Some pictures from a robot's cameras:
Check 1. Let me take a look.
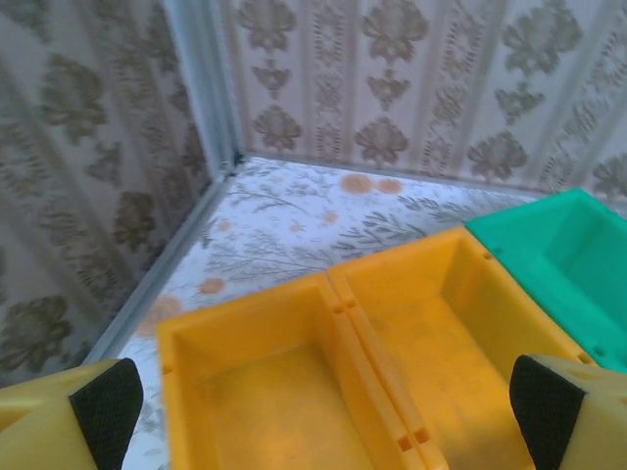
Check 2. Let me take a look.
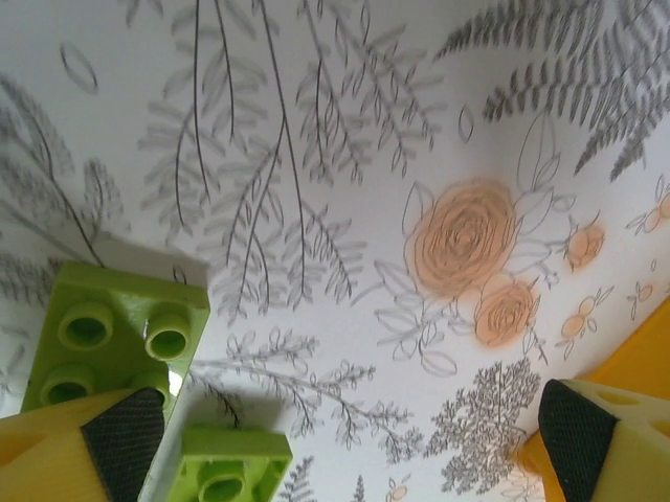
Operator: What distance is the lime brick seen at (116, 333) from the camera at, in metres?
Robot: Estimated at 0.090 meters.
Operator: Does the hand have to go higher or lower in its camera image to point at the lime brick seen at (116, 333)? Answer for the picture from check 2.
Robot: Shift up.
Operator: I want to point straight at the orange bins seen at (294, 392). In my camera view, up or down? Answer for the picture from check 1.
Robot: Shift down, then it points at the orange bins seen at (294, 392).
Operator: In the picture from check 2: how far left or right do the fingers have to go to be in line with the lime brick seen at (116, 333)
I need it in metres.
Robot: It comes to 0.051 meters left.
